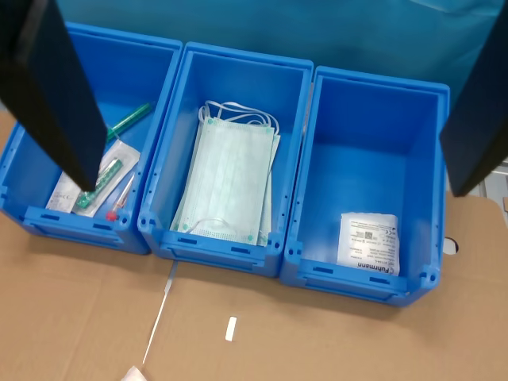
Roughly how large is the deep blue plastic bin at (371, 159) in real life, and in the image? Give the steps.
Actual span ≈ 24.7 cm
Edge pixels: (356, 296), (392, 78)
Apparent span = √((392 - 356)² + (296 - 78)²) = 221 px
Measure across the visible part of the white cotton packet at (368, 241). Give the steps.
Actual span ≈ 6.9 cm
Edge pixels: (339, 239), (399, 245)
Apparent span = √((399 - 339)² + (245 - 239)²) = 60 px
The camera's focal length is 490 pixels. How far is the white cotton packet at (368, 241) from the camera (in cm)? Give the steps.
Depth = focal length × actual span / apparent span = 490 × 6.9 / 60 = 56.4 cm
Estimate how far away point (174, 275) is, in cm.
57.8
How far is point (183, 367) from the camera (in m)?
0.519
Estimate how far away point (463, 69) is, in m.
0.646
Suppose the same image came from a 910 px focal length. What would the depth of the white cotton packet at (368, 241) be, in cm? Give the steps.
Depth = focal length × actual span / apparent span = 910 × 6.9 / 60 = 104.7 cm
